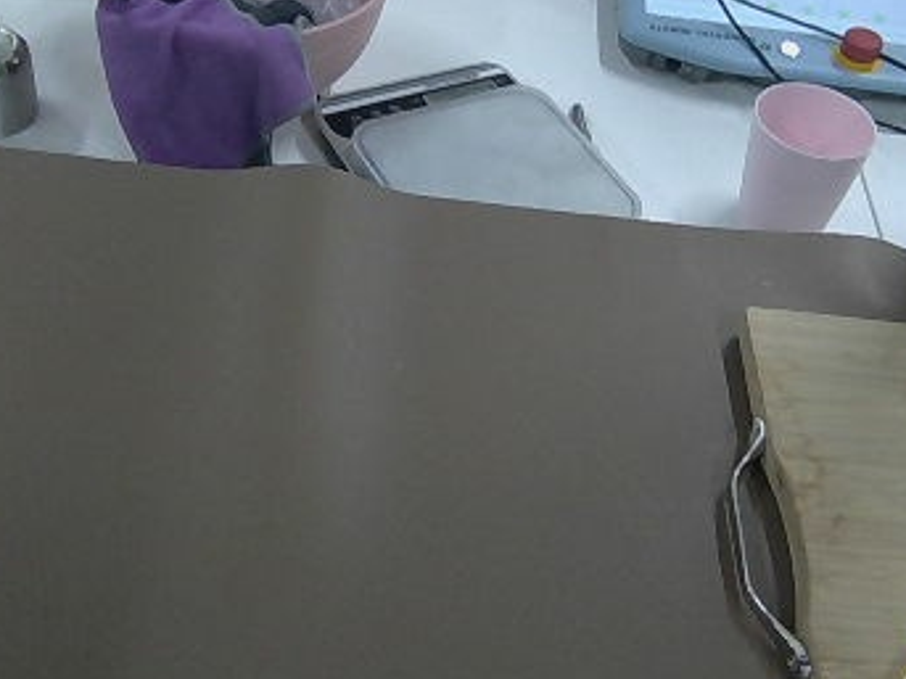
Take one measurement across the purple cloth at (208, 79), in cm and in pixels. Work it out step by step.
Real span ≈ 12.0 cm
Opposite edges: (109, 79), (310, 79)
Span in the image = 310 - 109 = 201 px
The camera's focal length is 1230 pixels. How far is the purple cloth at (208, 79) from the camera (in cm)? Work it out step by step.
Distance from the camera = focal length · real span / span in the image = 1230 · 12.0 / 201 = 73.4 cm
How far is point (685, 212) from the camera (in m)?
0.801
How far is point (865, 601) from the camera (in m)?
0.459
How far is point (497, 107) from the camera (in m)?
0.805
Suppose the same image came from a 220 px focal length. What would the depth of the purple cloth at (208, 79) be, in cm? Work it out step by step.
Distance from the camera = focal length · real span / span in the image = 220 · 12.0 / 201 = 13.1 cm
